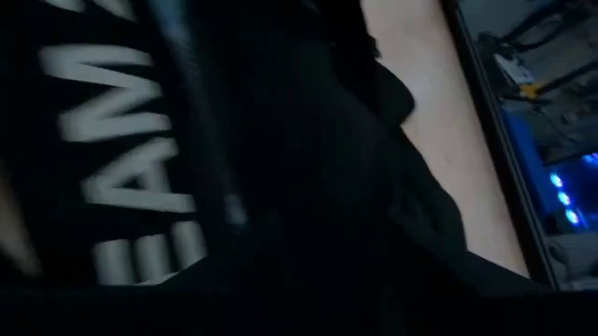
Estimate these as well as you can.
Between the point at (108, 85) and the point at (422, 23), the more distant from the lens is the point at (422, 23).
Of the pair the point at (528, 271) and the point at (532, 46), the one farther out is the point at (532, 46).
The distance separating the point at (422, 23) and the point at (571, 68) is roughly 9 ft.
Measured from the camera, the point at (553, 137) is 8 ft away.
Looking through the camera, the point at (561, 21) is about 7 ft away.
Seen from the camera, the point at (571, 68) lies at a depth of 7 ft.
